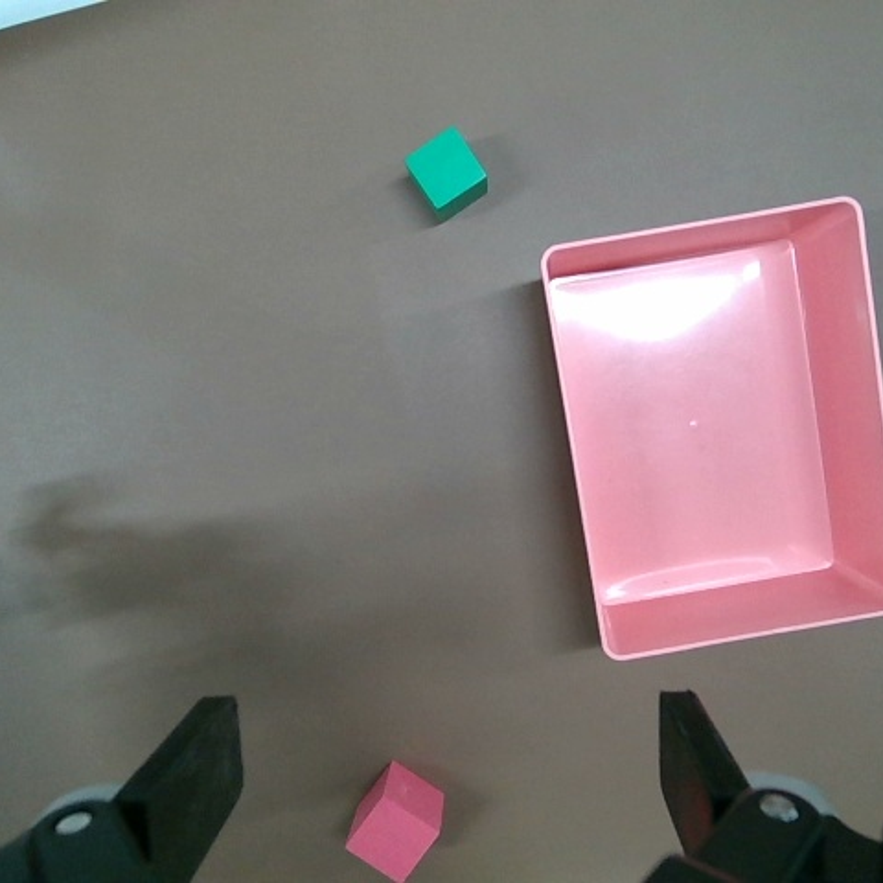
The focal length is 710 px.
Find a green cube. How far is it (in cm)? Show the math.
Pixel: (447, 170)
Edges: (425, 142), (467, 205)
Size in the image = sqrt((467 - 425)^2 + (205 - 142)^2) = 76 px
True size: about 5.8 cm
Distance from the camera = focal length * true size / size in the image = 710 * 5.8 / 76 = 54.2 cm
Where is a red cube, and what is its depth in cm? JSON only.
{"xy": [396, 814], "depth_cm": 60.5}
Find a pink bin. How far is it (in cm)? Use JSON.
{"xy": [871, 387], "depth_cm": 55.6}
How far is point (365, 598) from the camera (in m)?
0.649
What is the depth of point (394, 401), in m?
0.631
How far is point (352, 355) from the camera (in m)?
0.626
